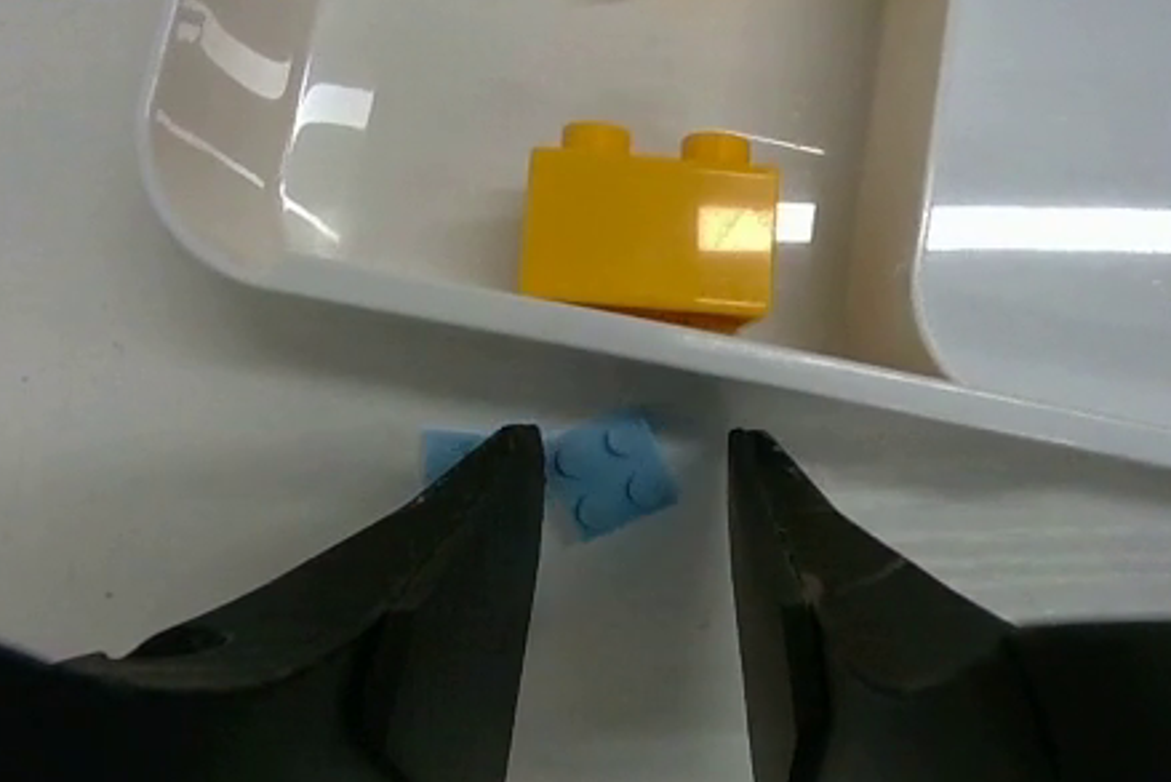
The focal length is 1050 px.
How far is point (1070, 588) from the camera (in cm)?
16.4
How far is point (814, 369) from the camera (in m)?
0.120
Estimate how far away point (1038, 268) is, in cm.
16.4
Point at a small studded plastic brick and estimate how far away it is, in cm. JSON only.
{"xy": [620, 473], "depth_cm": 15.9}
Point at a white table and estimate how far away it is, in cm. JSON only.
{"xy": [44, 433], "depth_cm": 15.7}
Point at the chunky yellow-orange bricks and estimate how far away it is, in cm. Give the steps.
Pixel: (644, 230)
Endpoints: (524, 215), (774, 236)
Size in the image = √((774 - 524)² + (236 - 215)²) = 251 px
Physical size ≈ 3.1 cm
Distance = focal length · physical size / size in the image = 1050 · 3.1 / 251 = 13.0 cm
